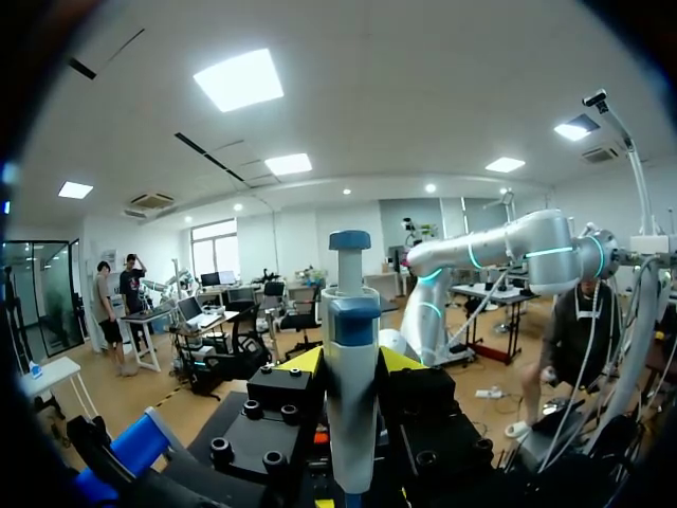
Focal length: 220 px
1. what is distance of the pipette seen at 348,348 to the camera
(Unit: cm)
8 centimeters
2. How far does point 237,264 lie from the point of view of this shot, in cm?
521 centimeters
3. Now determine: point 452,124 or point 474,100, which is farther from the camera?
point 452,124
